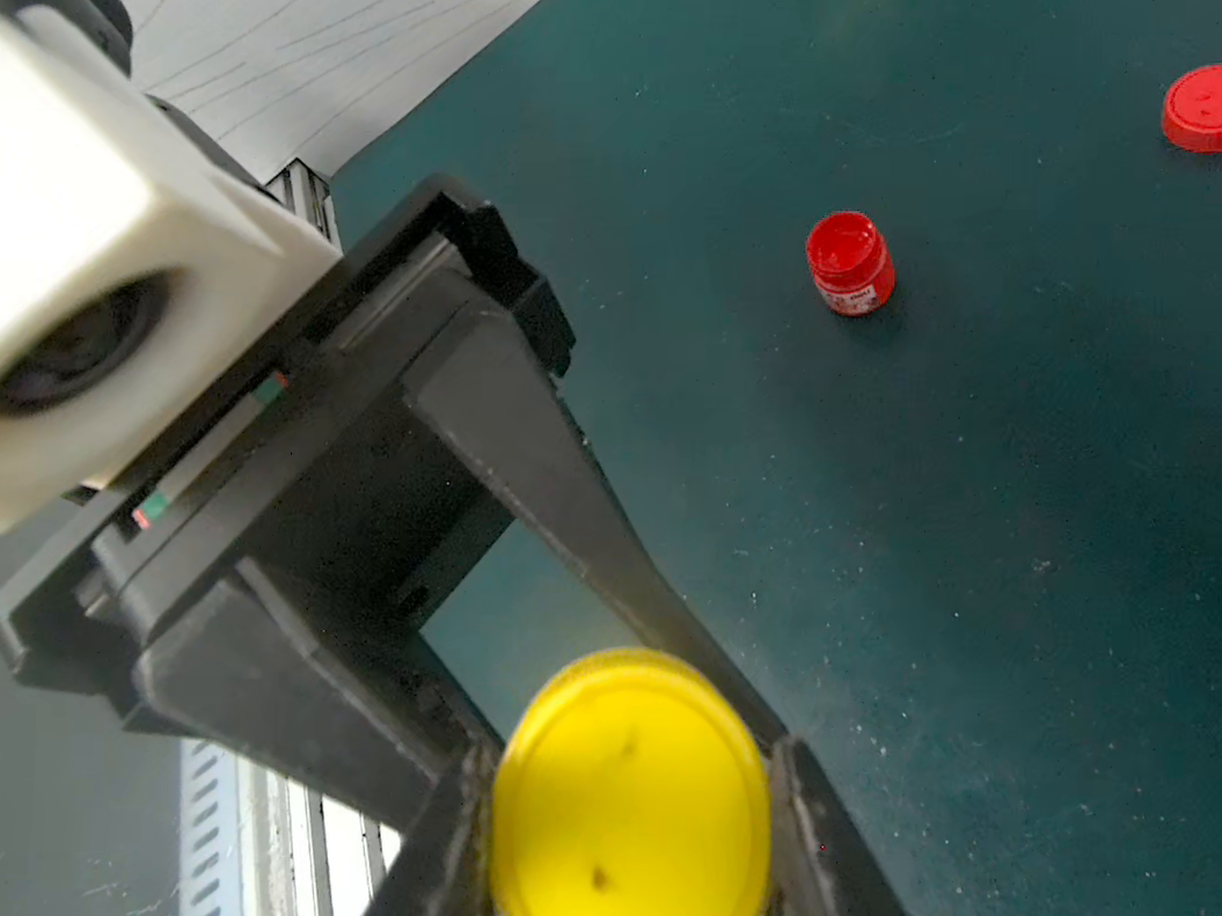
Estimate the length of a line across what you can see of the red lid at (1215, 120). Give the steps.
Actual size ≈ 3.5 cm
Edge pixels: (1215, 65), (1215, 152)
Size in pixels = 152 - 65 = 87 px
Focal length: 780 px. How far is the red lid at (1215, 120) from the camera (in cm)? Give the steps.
Depth = focal length × actual size / size in pixels = 780 × 3.5 / 87 = 31.4 cm
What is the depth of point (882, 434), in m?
0.321
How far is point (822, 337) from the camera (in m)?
0.355
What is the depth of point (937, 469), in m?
0.305
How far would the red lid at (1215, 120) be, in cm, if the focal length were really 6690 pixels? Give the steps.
Depth = focal length × actual size / size in pixels = 6690 × 3.5 / 87 = 269.1 cm
